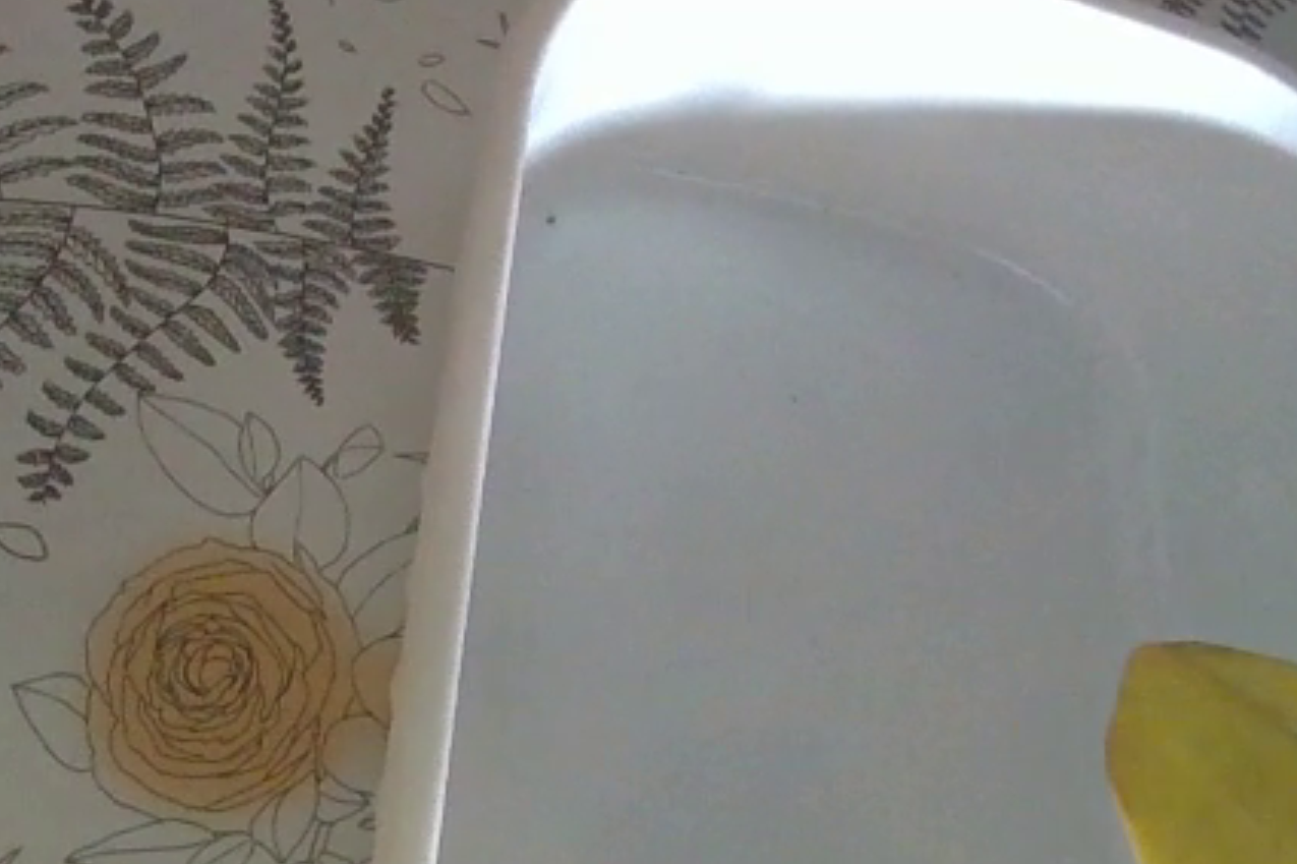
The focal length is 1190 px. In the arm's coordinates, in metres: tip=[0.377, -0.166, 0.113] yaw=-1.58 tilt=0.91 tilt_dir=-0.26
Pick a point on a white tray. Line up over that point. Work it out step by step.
White tray: at (947, 334)
Going straight down, the gripper lands at: (413, 740)
Error right in the picture ≈ 0.117 m
Error up in the picture ≈ 0.077 m
Picture right, in the arm's axes = (cos(yaw), sin(yaw)) = (cos(-1.58), sin(-1.58)) = (-0.009, -1.000)
Picture up, in the arm's axes = (-sin(yaw), cos(yaw)) = (1.000, -0.009)
Move = error right × picture right + error up × picture up = 0.117 × (-0.009, -1.000) + 0.077 × (1.000, -0.009) = (0.076, -0.118) m
Goal = tip + move = (0.377, -0.166) + (0.076, -0.118) = (0.453, -0.284) m
Distance to move = √(0.076² + (-0.118)²) = 0.140 m
Lined up already (within 0.02 m)? 0.140 ≥ 0.02, so no
